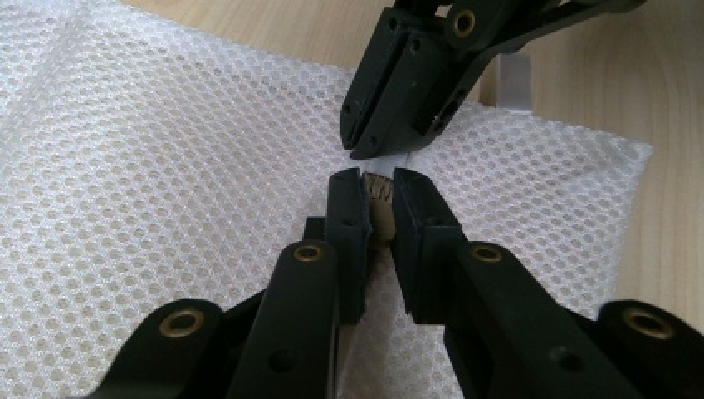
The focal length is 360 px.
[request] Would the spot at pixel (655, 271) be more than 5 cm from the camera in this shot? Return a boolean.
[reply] True
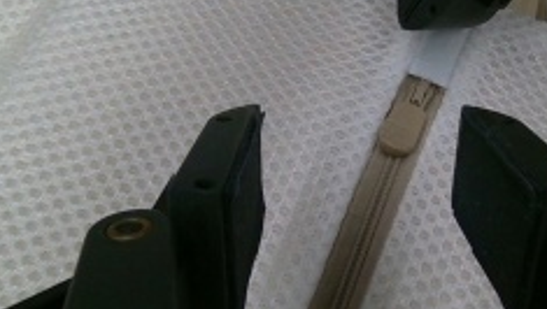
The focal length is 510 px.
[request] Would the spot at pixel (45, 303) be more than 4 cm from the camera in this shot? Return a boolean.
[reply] True
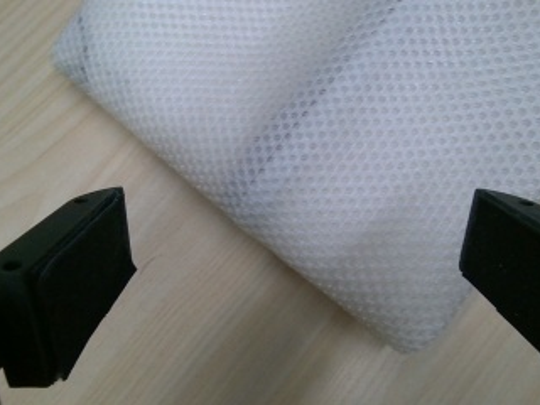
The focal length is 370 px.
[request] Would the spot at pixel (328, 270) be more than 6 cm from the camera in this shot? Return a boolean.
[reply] True
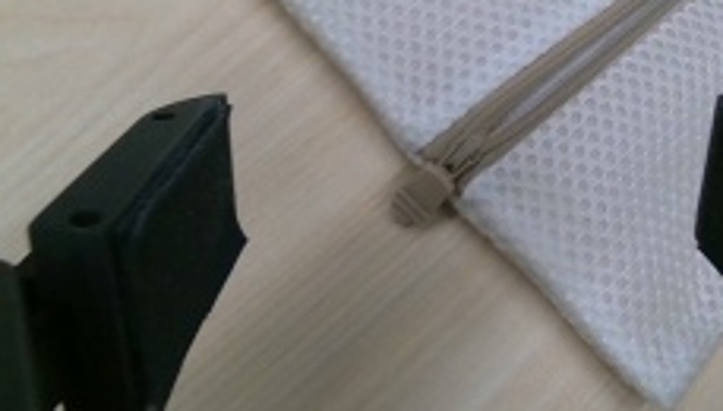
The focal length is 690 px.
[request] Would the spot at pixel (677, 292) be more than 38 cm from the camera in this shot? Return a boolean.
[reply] False
